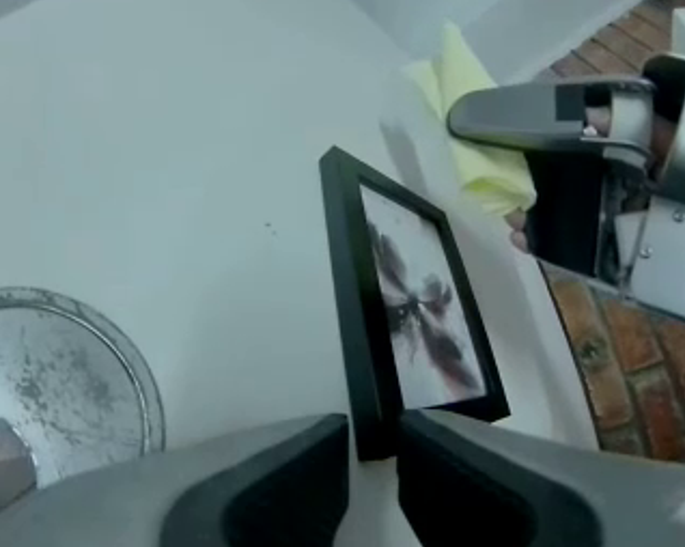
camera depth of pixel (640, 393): 30 centimetres
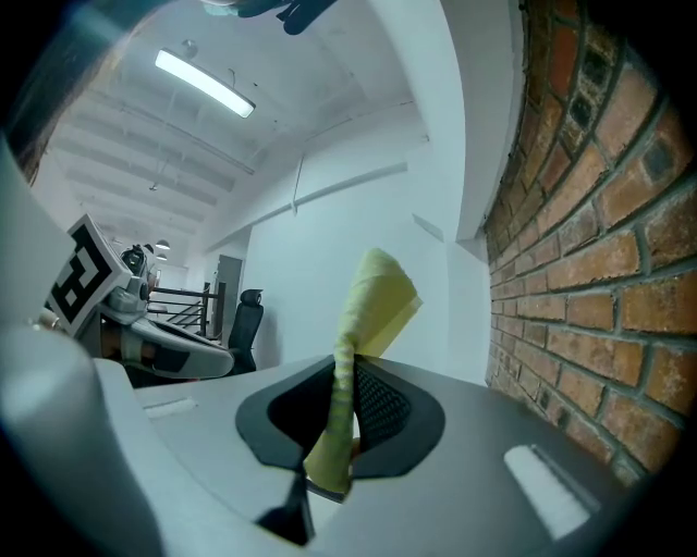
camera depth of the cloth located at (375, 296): 12 centimetres
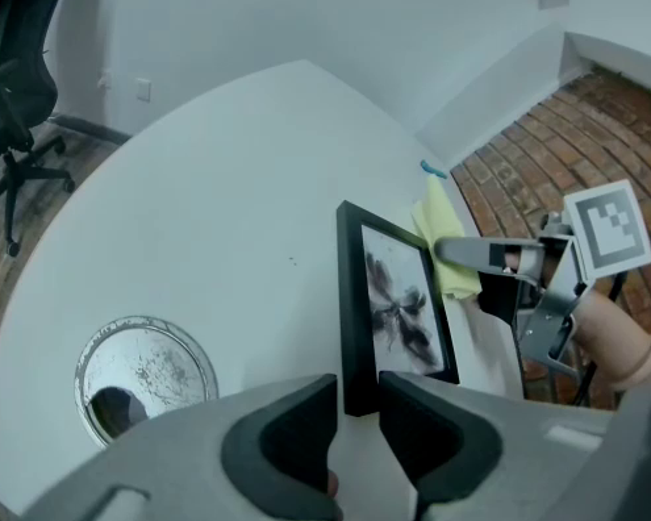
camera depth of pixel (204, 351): 8 centimetres
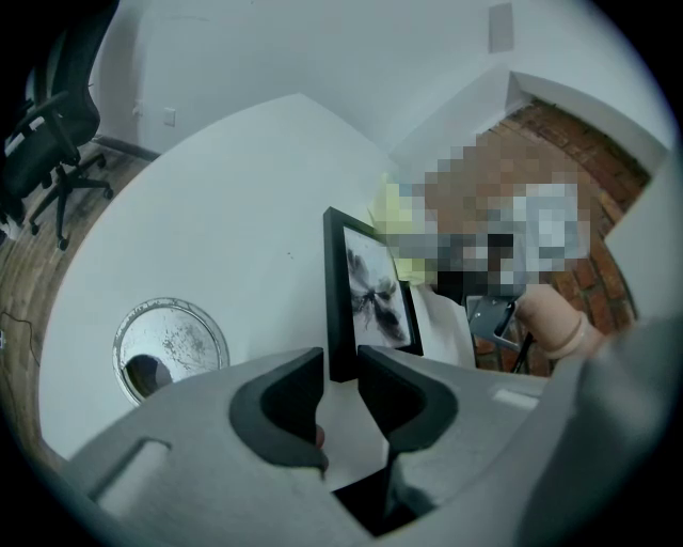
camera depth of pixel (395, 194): 19 centimetres
